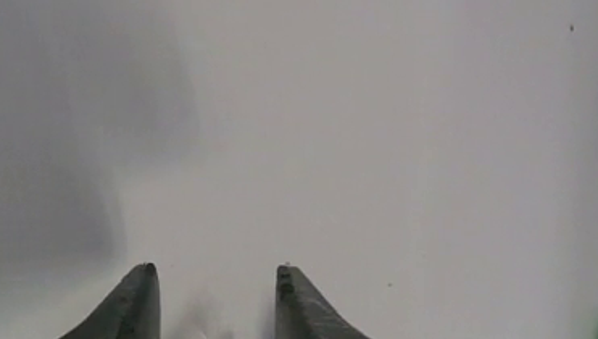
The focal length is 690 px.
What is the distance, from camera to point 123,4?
0.448ft

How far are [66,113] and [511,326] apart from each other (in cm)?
24.0

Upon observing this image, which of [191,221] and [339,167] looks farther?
[339,167]

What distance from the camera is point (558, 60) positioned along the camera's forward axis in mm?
297

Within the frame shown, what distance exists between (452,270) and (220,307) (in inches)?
4.60

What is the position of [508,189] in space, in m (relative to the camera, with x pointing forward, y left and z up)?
(0.284, -0.082, -0.008)

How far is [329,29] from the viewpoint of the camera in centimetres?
18.6

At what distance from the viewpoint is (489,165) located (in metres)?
0.267

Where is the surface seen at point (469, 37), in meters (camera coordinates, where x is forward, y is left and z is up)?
(0.241, -0.056, 0.044)

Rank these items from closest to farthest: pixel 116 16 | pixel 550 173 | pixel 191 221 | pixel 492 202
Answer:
pixel 116 16 → pixel 191 221 → pixel 492 202 → pixel 550 173

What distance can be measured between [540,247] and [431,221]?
10.0cm

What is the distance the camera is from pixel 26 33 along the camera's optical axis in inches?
4.80

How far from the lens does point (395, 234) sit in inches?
8.91

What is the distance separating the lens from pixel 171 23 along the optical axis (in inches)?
5.76

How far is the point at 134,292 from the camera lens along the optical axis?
0.388 ft

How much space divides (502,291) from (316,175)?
0.140 m

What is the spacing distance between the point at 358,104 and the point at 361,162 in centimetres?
1.8

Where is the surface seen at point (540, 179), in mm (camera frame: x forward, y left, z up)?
(305, -101, -5)

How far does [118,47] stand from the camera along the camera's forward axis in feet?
0.450

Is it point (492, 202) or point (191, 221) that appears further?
point (492, 202)

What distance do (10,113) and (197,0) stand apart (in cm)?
4.9

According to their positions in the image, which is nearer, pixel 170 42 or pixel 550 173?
pixel 170 42

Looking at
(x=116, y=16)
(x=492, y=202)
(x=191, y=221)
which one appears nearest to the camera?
(x=116, y=16)
